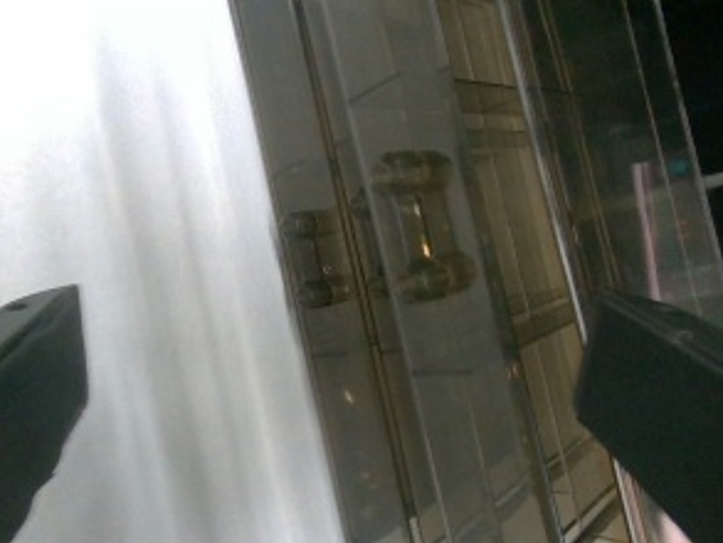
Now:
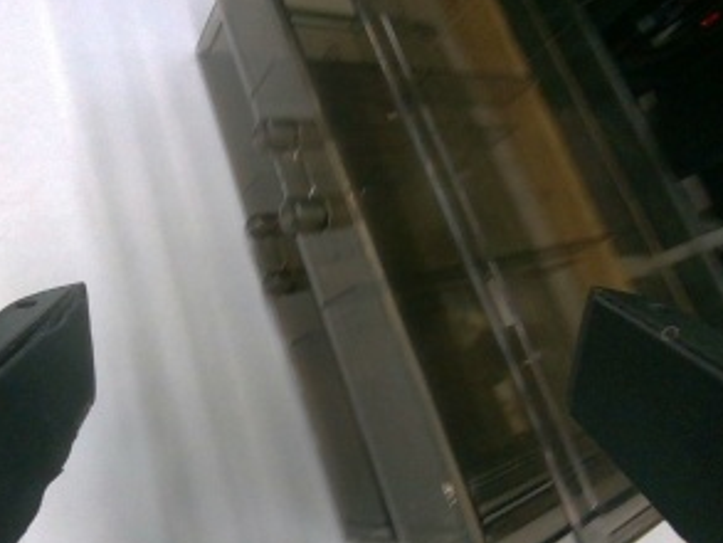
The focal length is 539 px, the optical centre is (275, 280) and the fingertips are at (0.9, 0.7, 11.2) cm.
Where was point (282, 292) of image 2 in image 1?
[317, 306]
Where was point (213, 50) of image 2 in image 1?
out of view
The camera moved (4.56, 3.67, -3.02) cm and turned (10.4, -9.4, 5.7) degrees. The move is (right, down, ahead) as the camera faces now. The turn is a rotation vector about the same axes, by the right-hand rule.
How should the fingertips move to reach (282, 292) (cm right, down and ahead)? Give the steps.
Match in image 1: (317, 306)
Lens distortion: small
With the camera's turn undone = (317, 306) rotated by (-10.4, 9.4, -5.7) degrees = (418, 399)
Shift in x = 418 - 282 = 136 px
Pixels from centre = 418 - 275 = 143 px
Depth = (focal length * move right - pixels from centre * move ahead) / shift = (539 * 4.56 - 143 * (-3.02)) / 136 = (2457.84 - (-431.86)) / 136 = 2889.7 / 136 = 21.2 cm
Right of the camera = (x - centre x) * depth / focal length = (282 - 275) * 21.2 / 539 = 0.3 cm
Down from the camera = (y - centre y) * depth / focal length = (292 - 280) * 21.2 / 539 = 0.5 cm
Offset = (right, down, depth) - fingertips = (0.3, 0.5, 21.2) - (0.9, 0.7, 11.2) = (-0.6, -0.2, 10.0) cm
If I closed now, would that point be between the fingertips? no
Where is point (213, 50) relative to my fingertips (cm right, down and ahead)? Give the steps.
Match in image 1: out of view, so can't triangulate
Depth by eye ≈ 24.8 cm
Right of the camera = (x - centre x) * depth / focal length = (213 - 275) * 24.8 / 539 = -2.9 cm
Down from the camera = (y - centre y) * depth / focal length = (50 - 280) * 24.8 / 539 = -10.6 cm
Offset = (right, down, depth) - fingertips = (-2.9, -10.6, 24.8) - (0.9, 0.7, 11.2) = (-3.8, -11.3, 13.6) cm
If I closed now, would that point be between the fingertips? no
